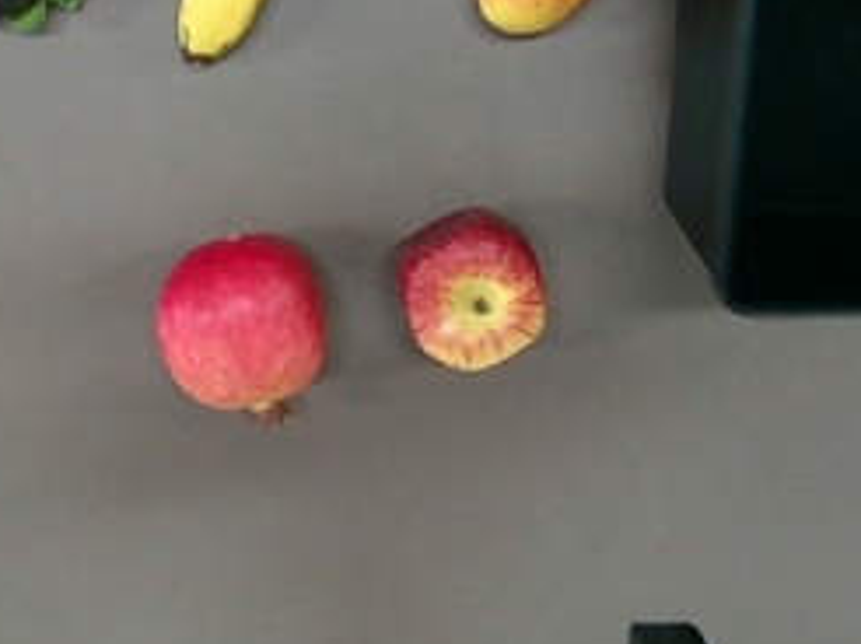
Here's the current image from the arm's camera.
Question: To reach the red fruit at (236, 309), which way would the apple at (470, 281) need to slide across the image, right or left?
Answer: left

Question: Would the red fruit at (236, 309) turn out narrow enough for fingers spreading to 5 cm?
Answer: nope

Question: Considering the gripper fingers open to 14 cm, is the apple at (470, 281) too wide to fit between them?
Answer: nope

